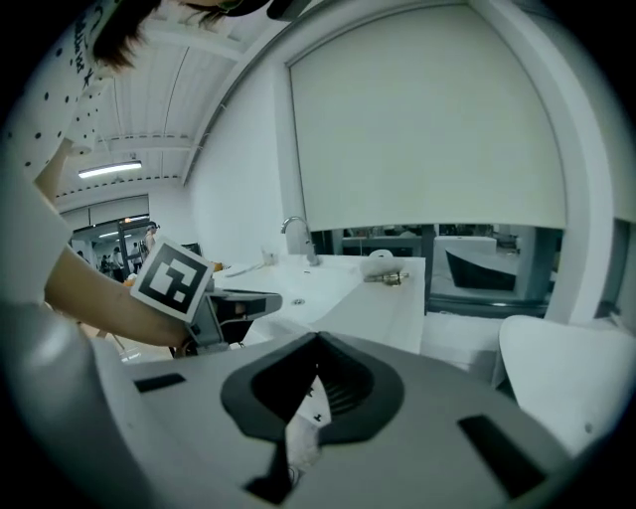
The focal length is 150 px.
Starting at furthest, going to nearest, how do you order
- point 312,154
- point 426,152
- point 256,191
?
point 256,191 → point 312,154 → point 426,152

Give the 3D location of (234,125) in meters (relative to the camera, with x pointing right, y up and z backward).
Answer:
(-0.882, 1.327, -1.117)

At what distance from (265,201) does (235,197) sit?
55.4cm

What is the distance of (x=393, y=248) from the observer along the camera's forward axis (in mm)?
1275

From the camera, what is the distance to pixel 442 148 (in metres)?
0.483

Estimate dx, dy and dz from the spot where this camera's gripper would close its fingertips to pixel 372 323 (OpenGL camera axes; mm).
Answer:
(111, -83, -172)

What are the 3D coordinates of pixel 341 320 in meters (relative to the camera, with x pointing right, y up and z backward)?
(0.045, -0.139, -0.307)

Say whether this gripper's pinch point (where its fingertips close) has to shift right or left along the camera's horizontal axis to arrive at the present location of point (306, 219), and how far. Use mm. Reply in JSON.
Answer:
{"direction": "left", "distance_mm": 94}

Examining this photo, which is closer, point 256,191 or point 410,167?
point 410,167

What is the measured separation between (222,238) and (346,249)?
1.553m

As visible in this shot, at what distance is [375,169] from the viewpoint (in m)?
0.701

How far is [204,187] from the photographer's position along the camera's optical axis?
74.96 inches

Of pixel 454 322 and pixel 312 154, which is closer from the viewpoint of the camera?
pixel 454 322

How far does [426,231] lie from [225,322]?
0.855 metres

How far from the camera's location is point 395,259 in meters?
0.471

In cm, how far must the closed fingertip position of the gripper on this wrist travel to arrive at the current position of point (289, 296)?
57.2

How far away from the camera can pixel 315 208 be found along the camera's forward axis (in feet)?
3.250

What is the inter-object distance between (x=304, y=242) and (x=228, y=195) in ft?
3.490

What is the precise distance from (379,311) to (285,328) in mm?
211

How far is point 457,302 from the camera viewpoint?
2.339ft

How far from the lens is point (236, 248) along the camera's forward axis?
1.498 metres

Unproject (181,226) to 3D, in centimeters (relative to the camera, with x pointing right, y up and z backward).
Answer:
(-355.7, 76.0, -298.9)

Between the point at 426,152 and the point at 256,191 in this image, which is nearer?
the point at 426,152

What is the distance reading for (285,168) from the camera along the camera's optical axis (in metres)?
0.921

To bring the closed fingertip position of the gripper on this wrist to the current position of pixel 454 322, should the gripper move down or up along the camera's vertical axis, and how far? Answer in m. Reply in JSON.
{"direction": "down", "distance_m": 0.316}

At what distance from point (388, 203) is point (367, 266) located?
0.397 metres

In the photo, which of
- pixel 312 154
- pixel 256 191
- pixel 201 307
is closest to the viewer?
pixel 201 307
